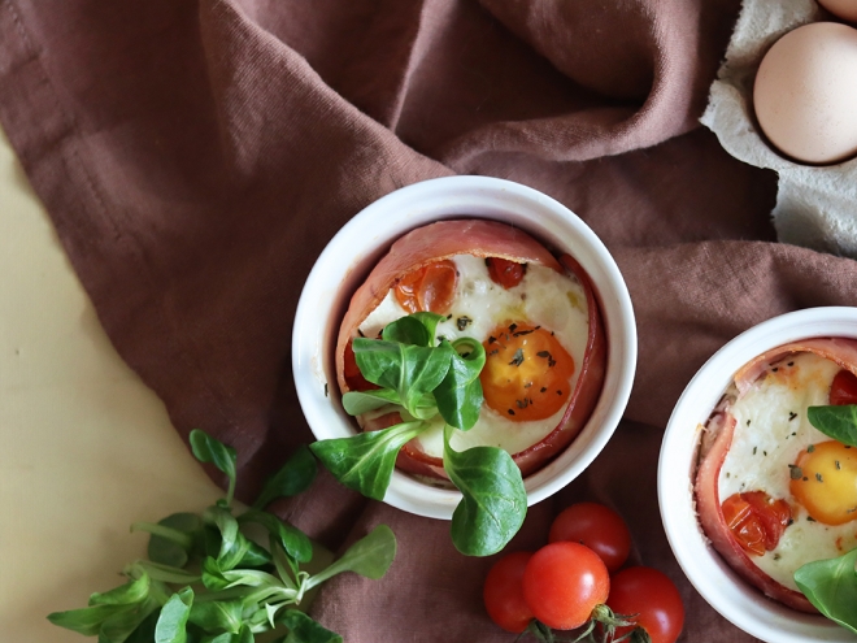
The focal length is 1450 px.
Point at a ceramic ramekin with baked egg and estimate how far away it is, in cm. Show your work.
Position in the image: (433, 209)
Opposite edges: (300, 300), (635, 334)
Size in pixels = √((635 - 300)² + (334 - 300)²) = 337 px
Real size ≈ 10.2 cm
Distance = focal length × real size / size in pixels = 1450 × 10.2 / 337 = 43.9 cm
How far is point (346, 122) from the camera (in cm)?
46.0
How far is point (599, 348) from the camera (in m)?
0.439
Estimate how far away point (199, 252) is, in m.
0.479
